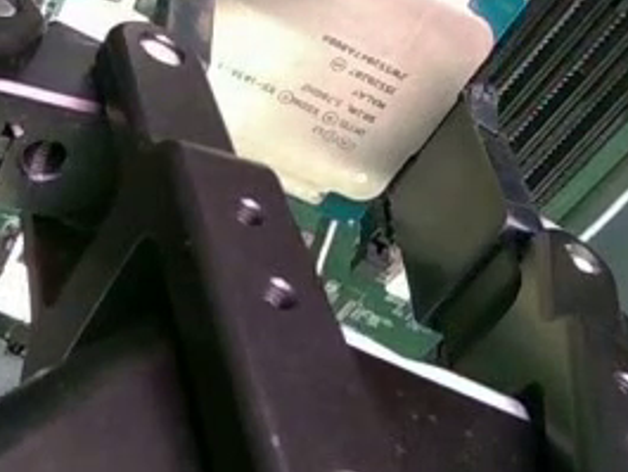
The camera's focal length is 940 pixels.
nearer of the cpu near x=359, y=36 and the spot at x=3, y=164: spot at x=3, y=164
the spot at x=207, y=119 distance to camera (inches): 4
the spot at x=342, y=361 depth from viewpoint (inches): 3
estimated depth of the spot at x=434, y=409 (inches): 4
